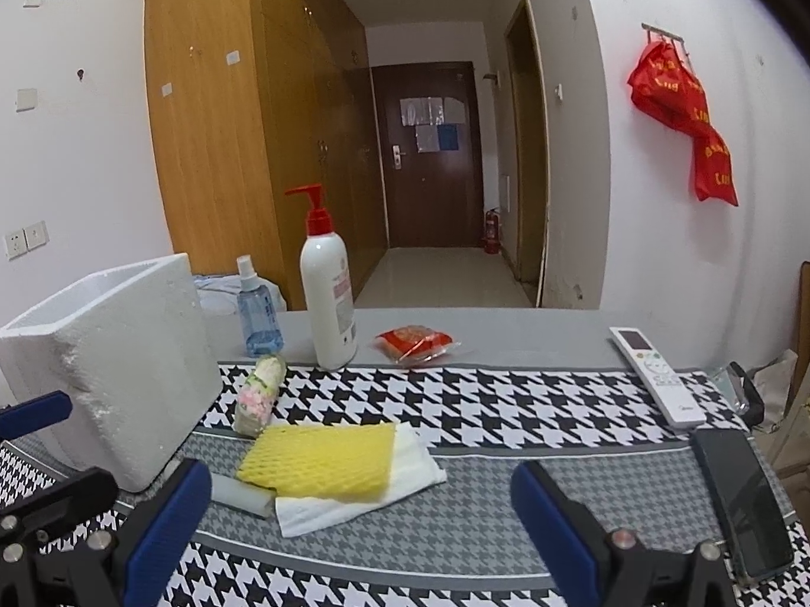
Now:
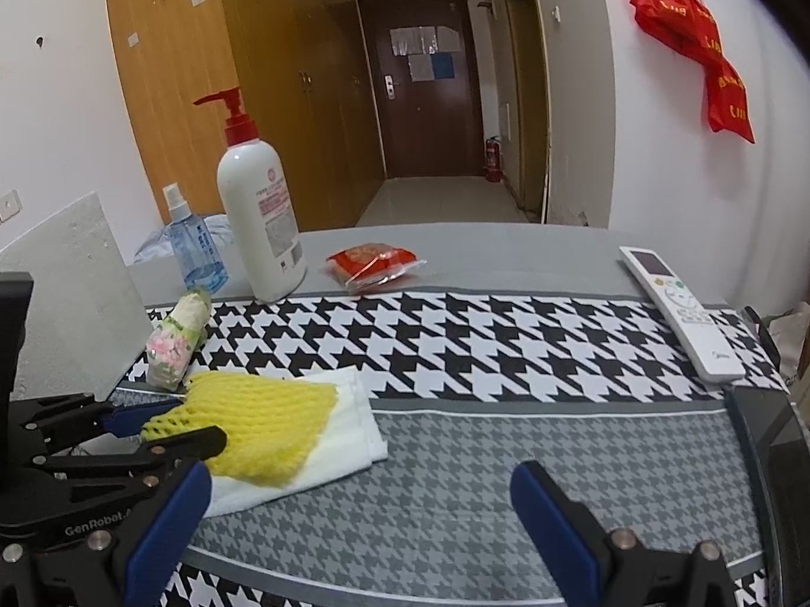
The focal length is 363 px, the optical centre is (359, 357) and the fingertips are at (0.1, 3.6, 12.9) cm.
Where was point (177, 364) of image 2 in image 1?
[263, 416]
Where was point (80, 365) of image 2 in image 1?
[168, 410]
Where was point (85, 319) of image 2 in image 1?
[174, 369]
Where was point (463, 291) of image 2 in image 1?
[489, 367]
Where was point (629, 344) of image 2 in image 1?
[615, 405]
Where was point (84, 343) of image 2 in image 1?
[172, 390]
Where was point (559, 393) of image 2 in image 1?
[564, 442]
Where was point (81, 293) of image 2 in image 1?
[172, 345]
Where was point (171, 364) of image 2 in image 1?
[259, 416]
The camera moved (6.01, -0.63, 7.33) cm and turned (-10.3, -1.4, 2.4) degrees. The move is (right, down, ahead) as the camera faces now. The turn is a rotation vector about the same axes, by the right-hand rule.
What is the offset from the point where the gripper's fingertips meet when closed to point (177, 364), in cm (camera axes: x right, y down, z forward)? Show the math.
In image 1: (263, 416)
Lens distortion: too large to triangulate
Depth by eye ≈ 24.9 cm
Right of the camera ≈ -13.8 cm
Down from the camera ≈ 0.5 cm
Offset = (right, down, depth) − fingertips = (-13.8, 0.5, 24.9) − (0.1, 3.6, 12.9) = (-13.9, -3.1, 12.0) cm
Would the fingertips close on that exact spot? no
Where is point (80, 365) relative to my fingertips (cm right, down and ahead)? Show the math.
In image 1: (168, 410)
Lens distortion: too large to triangulate
Depth by eye ≈ 23.1 cm
Right of the camera ≈ -22.8 cm
Down from the camera ≈ 0.7 cm
Offset = (right, down, depth) − fingertips = (-22.8, 0.7, 23.1) − (0.1, 3.6, 12.9) = (-22.9, -2.9, 10.2) cm
Would the fingertips close on that exact spot? no
